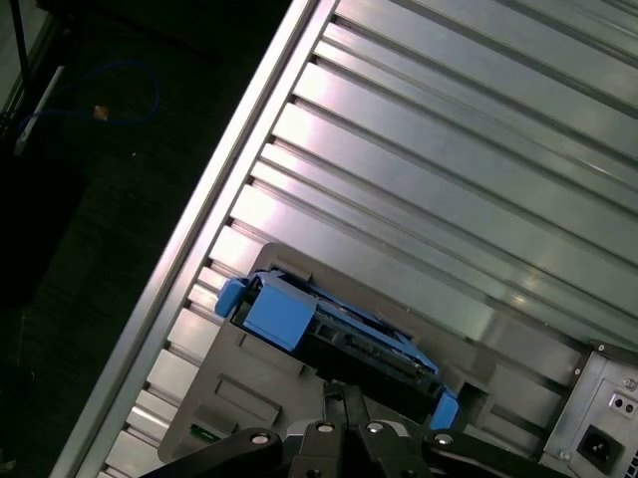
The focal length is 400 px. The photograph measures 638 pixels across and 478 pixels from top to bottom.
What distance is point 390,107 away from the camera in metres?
0.340

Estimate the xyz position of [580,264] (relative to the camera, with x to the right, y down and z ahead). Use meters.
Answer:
(0.221, 0.017, 0.331)

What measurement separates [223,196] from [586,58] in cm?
33.4

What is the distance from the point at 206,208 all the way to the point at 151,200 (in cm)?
92.8

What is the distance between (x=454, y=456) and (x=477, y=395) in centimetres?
22.7

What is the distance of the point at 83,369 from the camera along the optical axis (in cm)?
116.5

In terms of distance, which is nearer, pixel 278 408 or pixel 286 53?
pixel 278 408

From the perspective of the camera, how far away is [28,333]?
1.167 m

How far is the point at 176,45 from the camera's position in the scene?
1177 millimetres

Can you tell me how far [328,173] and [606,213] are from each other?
0.239 m

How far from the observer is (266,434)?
0.106 m

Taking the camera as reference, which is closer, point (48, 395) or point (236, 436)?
point (236, 436)

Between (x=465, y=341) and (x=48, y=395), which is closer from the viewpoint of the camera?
(x=465, y=341)

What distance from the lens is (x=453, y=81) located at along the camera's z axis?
0.338 metres

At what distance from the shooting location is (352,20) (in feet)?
1.123

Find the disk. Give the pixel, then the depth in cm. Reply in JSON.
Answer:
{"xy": [359, 338], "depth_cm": 18.3}

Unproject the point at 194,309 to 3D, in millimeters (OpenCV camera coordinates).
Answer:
(-108, 57, 342)

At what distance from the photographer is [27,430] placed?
45.76 inches
